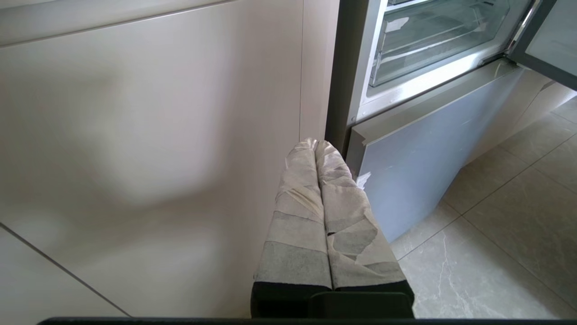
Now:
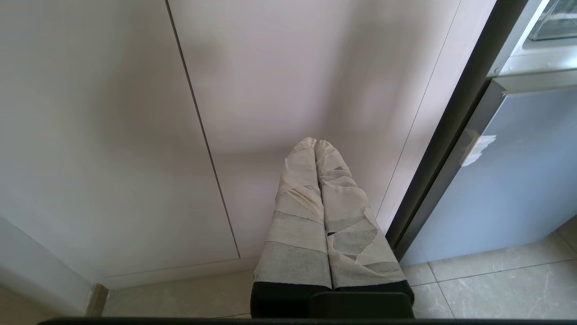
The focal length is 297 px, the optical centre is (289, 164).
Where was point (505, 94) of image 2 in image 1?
[365, 143]
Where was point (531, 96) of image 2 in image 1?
[386, 138]
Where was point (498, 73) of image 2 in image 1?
[355, 120]
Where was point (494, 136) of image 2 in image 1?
[369, 173]
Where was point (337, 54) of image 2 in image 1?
[196, 157]
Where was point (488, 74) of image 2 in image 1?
[347, 123]
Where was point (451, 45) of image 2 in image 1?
[307, 111]
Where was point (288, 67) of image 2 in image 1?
[146, 186]
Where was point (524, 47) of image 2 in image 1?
[368, 95]
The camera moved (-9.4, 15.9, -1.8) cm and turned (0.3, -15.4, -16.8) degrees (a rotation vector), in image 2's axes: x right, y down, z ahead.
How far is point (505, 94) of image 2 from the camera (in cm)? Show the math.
In image 1: (365, 143)
Lens distortion: small
Corrected for the turn = (365, 143) rotated by (-0.3, 15.4, 16.8) degrees = (461, 180)
Shift in y = 180 - 94 = 86 px
Pixels from centre = 180 - 164 = 16 px
Depth = (focal length * move down - pixels from centre * move ahead) / shift = (297 * 15.9 - 16 * (-1.8)) / 86 = (4722.3 - (-28.8)) / 86 = 4751.1 / 86 = 55.2 cm
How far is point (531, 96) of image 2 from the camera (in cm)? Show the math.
In image 1: (386, 138)
Lens distortion: small
Corrected for the turn = (386, 138) rotated by (-0.3, 15.4, 16.8) degrees = (488, 182)
Shift in y = 182 - 96 = 86 px
Pixels from centre = 182 - 164 = 18 px
Depth = (focal length * move down - pixels from centre * move ahead) / shift = (297 * 15.9 - 18 * (-1.8)) / 86 = (4722.3 - (-32.4)) / 86 = 4754.7 / 86 = 55.3 cm
